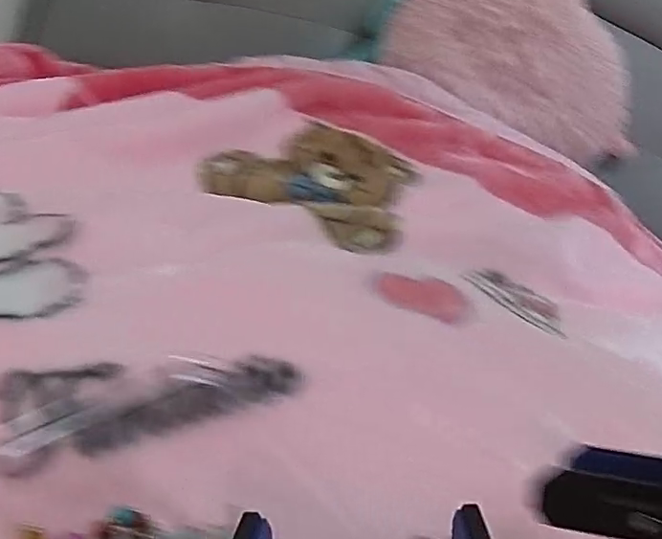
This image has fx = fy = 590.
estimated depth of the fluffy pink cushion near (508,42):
0.761 meters
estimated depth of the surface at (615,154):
0.880 meters
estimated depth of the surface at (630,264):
0.645 meters
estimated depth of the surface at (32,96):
0.578 meters
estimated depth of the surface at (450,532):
0.251 meters
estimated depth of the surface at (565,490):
0.158 meters
